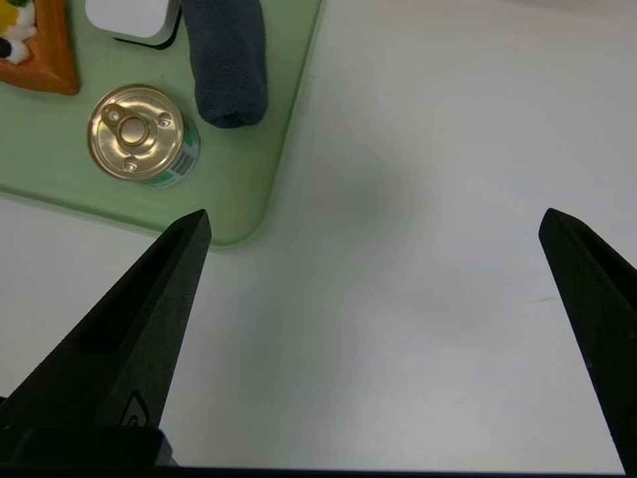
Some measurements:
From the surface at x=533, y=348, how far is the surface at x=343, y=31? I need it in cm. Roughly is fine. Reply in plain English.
Around 26 centimetres, point to point.
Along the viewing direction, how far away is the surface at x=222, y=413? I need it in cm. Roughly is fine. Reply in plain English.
I'd estimate 30 centimetres.
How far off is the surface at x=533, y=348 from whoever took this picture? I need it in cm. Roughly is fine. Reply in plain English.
I'd estimate 28 centimetres.
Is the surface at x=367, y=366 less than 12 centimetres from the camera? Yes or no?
No.
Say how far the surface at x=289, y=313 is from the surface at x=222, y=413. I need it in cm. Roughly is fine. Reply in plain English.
About 8 centimetres.
